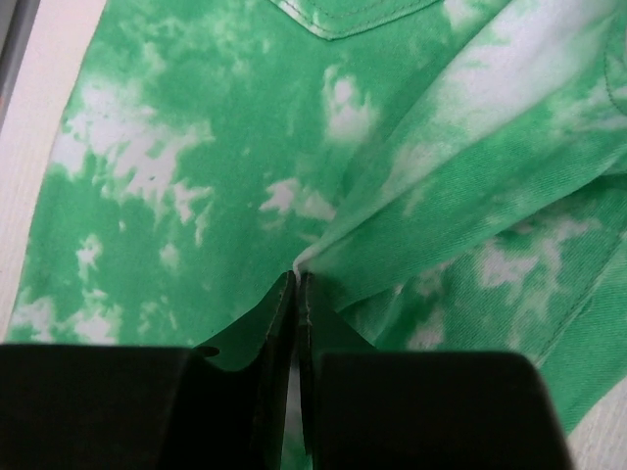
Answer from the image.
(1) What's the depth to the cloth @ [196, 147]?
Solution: Roughly 17 cm
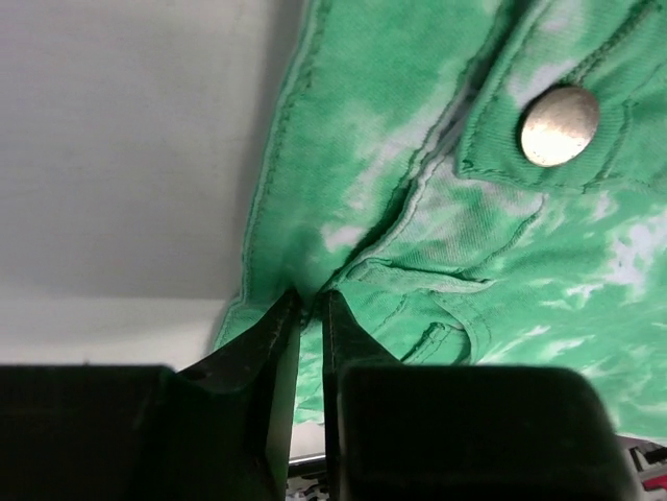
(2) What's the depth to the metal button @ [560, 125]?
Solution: Roughly 12 cm
